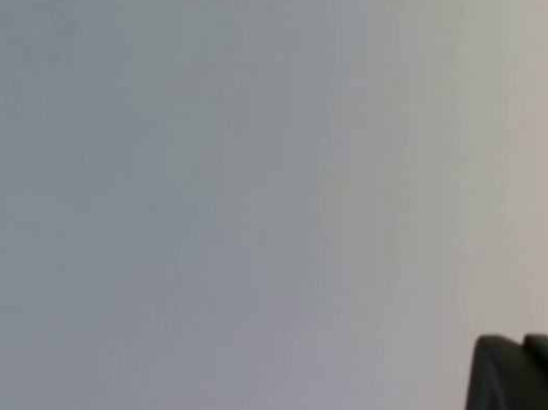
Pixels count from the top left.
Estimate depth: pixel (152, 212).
54.3 cm
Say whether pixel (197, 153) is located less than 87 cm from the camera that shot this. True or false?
True
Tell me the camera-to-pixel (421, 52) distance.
53.1 cm
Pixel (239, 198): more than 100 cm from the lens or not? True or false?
False
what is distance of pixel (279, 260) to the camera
56.3 cm
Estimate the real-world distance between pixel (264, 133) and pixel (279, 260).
11.4 cm
